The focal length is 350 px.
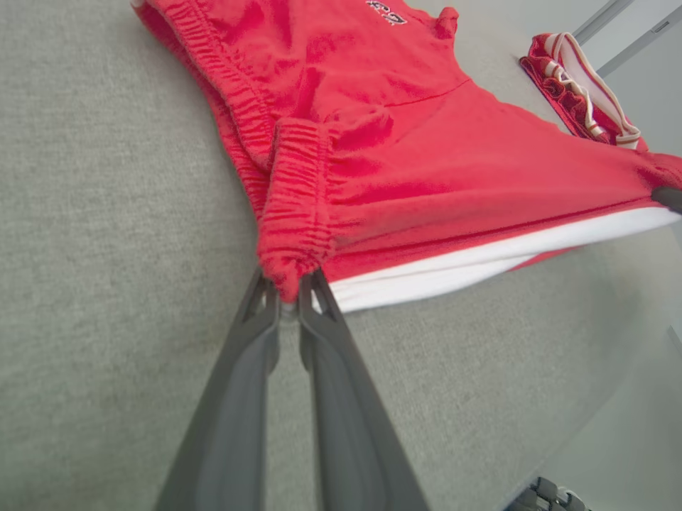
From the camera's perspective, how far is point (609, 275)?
0.322 m

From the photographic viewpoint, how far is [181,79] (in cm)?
17.3

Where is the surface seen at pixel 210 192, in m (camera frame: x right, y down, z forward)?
(-0.061, -0.030, 0.157)

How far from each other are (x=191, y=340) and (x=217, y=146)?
9.6 centimetres

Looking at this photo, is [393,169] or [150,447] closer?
[150,447]

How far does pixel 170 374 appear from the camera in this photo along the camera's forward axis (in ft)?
0.407

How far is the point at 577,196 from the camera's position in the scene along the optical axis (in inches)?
9.01

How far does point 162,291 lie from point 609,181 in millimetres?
293

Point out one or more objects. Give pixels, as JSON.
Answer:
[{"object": "elastic waistband", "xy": [298, 198]}]

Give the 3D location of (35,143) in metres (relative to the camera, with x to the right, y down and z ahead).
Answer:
(-0.124, -0.046, 0.125)

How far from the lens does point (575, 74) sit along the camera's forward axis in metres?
0.414

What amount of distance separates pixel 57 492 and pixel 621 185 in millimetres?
347

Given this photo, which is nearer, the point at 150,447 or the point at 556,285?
the point at 150,447

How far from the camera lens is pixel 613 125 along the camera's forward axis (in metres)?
0.396

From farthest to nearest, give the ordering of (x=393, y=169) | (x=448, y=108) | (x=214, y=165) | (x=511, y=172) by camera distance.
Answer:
1. (x=448, y=108)
2. (x=511, y=172)
3. (x=393, y=169)
4. (x=214, y=165)

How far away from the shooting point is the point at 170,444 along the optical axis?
11.7cm

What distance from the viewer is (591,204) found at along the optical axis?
9.33 inches

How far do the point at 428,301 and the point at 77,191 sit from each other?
7.03 inches
